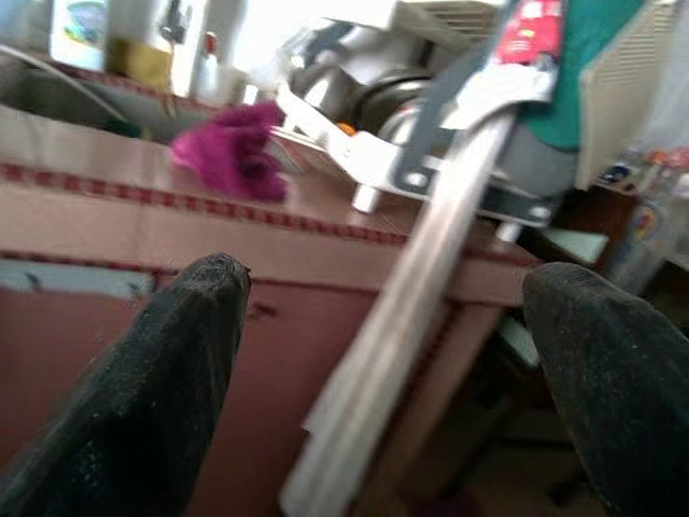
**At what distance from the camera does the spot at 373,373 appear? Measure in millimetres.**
585 millimetres

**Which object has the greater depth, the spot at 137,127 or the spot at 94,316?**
the spot at 137,127

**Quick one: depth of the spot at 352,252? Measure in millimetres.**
512 millimetres

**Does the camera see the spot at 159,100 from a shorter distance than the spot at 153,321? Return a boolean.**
false

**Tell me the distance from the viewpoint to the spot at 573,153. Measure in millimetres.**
544 millimetres

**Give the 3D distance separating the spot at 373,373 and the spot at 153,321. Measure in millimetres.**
542 millimetres

